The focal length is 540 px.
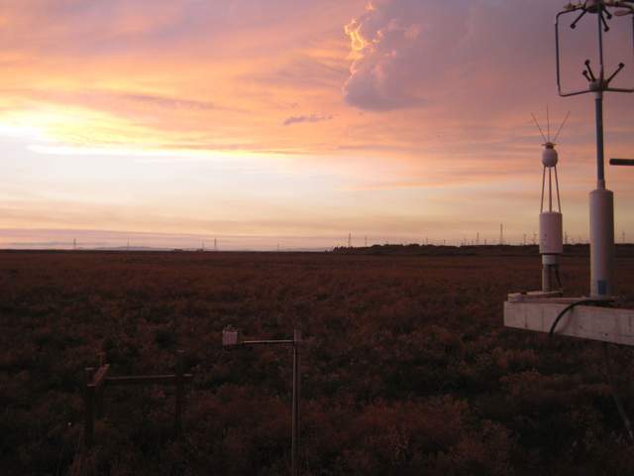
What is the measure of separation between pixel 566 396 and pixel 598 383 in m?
1.42

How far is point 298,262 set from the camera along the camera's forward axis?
259 feet

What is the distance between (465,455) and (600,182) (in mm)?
3754

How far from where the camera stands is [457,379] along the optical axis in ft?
34.5

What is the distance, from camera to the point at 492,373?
10.9m

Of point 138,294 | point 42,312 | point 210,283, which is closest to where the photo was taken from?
point 42,312

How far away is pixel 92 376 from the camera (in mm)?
6766

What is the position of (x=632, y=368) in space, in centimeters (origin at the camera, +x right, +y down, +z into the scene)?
(613, 253, 1047)

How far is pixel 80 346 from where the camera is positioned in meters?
12.6

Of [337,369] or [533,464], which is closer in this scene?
[533,464]

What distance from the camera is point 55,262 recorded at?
6244cm

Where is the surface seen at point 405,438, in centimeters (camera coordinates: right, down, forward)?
(112, 254, 682)

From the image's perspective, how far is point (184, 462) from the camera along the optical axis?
6645mm

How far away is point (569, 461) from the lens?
6695mm

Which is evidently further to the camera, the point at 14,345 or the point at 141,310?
the point at 141,310

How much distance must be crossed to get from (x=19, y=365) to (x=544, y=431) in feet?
33.0

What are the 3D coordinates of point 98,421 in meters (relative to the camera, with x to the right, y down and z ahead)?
(-3.01, 2.53, 7.41)

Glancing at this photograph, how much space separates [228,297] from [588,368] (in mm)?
15236

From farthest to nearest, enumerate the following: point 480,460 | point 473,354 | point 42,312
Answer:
1. point 42,312
2. point 473,354
3. point 480,460

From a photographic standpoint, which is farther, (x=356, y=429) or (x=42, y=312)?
(x=42, y=312)

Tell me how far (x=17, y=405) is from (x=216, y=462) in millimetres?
4390

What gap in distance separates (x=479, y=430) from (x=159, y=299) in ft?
54.2

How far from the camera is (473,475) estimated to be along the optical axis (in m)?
6.11
